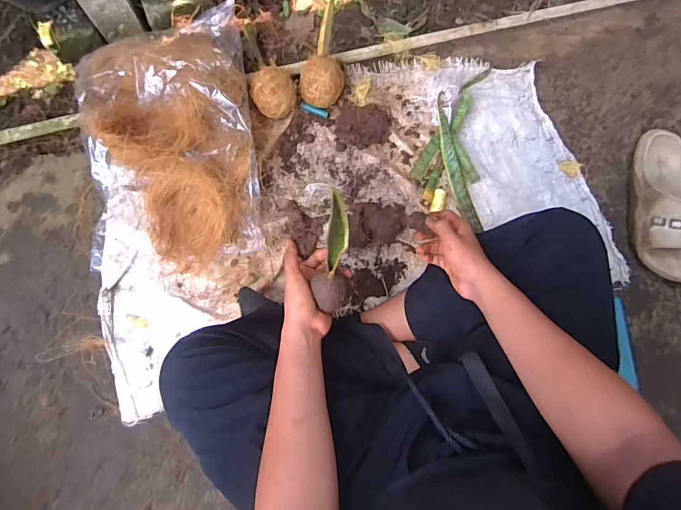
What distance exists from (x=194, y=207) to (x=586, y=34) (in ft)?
2.937

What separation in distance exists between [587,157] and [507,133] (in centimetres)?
17.0

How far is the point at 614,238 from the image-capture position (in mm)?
802

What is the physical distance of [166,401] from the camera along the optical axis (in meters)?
0.523

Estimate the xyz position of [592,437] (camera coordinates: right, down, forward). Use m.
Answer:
(0.238, 0.174, 0.399)

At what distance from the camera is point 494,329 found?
1.736 ft

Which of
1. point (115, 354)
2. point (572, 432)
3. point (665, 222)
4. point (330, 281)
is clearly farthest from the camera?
point (665, 222)

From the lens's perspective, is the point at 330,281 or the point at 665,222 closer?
the point at 330,281

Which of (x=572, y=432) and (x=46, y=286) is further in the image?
(x=46, y=286)

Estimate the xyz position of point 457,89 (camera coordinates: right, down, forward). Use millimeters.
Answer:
(228, -324, 817)

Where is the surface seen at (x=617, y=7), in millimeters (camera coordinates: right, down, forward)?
(596, -535, 907)

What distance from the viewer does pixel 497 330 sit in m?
0.524

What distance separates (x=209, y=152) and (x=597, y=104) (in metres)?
0.786

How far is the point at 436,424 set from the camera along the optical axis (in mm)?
484

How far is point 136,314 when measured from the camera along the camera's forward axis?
715 mm

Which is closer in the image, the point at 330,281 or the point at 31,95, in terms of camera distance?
the point at 330,281

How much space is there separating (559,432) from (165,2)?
92.6cm

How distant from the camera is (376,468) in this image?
0.479m

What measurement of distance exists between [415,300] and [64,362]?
1.958ft

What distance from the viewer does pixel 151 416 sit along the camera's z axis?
69.3cm

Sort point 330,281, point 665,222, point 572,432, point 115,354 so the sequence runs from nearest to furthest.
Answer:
1. point 572,432
2. point 330,281
3. point 115,354
4. point 665,222

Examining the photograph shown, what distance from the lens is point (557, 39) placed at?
2.957ft

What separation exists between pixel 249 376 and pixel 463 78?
70.7 centimetres
